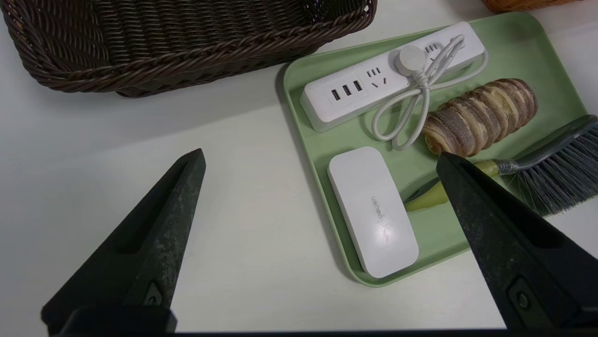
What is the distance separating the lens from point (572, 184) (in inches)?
13.27

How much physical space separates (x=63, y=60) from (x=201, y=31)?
5.74 inches

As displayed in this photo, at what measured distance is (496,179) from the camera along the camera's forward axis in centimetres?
36.3

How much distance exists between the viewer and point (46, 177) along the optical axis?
29.7 cm

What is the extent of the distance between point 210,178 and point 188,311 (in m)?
0.132

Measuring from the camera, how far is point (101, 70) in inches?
8.89

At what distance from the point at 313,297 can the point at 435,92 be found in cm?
28.5

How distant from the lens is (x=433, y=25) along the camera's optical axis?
1.327ft

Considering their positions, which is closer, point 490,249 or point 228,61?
point 490,249

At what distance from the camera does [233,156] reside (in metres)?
0.327

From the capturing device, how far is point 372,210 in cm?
30.1

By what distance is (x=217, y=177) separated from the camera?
0.320 m

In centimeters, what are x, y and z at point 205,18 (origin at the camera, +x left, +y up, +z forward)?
(10.8, 17.6, 34.7)

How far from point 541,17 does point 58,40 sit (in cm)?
59.7

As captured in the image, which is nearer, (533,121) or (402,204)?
(402,204)

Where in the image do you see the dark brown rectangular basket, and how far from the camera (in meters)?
(187, 41), 0.336 meters

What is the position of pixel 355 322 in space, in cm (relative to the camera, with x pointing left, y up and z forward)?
(-5.9, -15.5, 30.6)

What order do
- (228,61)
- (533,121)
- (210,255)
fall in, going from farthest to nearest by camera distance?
(533,121), (210,255), (228,61)
